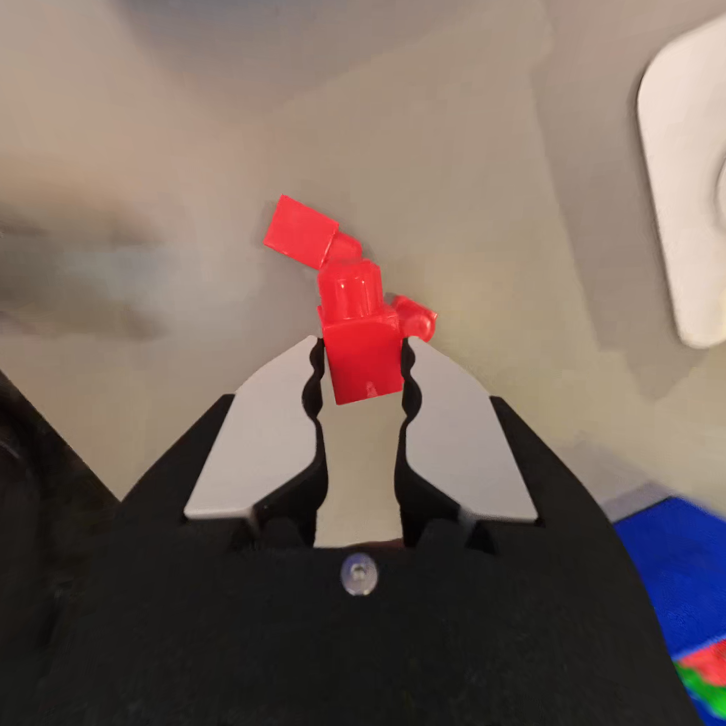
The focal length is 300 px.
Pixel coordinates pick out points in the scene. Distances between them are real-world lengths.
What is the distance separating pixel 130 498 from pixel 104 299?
21.4 centimetres

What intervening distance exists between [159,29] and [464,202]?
0.214 m

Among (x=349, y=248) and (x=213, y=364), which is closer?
(x=349, y=248)

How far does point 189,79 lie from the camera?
0.188 metres

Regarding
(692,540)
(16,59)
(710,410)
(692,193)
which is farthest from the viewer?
(710,410)

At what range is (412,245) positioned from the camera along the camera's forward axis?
0.225m

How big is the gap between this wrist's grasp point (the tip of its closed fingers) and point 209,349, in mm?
144

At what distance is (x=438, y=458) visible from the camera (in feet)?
0.240

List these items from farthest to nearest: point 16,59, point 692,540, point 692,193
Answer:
1. point 692,540
2. point 692,193
3. point 16,59

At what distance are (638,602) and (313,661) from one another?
0.171ft

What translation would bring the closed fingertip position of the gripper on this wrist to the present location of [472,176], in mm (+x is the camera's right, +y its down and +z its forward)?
(78, -123, 73)

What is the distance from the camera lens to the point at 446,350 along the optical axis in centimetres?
24.8

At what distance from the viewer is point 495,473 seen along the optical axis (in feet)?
0.229

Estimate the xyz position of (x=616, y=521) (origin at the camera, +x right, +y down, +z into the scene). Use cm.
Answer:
(25.7, 16.0, 30.8)

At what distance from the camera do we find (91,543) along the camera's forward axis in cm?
32.4

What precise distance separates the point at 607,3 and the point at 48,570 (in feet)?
2.083

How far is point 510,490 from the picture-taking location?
66 mm

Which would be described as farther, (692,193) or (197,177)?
(692,193)

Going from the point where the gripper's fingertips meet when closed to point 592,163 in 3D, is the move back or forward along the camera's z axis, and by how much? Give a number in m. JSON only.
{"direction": "forward", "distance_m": 0.077}

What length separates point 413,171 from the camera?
0.212 m

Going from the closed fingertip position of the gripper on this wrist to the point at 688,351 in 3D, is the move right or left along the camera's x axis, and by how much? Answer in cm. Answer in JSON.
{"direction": "right", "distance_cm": 28.6}

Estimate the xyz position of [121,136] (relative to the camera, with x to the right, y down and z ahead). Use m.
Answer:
(-0.152, -0.143, 0.192)

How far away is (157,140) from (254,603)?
259 mm

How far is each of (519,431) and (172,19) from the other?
287mm

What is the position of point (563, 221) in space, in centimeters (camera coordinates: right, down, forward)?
(15.1, -10.7, 22.9)

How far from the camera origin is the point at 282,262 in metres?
0.220
